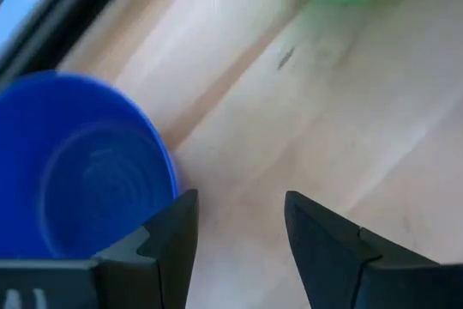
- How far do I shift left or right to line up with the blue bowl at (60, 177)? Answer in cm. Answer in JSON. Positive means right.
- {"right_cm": -10.8}
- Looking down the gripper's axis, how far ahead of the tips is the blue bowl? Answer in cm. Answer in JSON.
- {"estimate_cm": 5.6}
